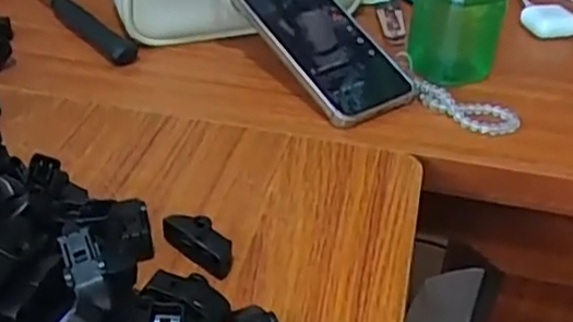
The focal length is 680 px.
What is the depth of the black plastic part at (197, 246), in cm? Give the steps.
Edges: (164, 218), (231, 268)
Actual size: about 4.7 cm
Apparent size = sqrt((231 - 164)^2 + (268 - 218)^2) = 84 px
Distance = focal length * actual size / apparent size = 680 * 4.7 / 84 = 38.0 cm
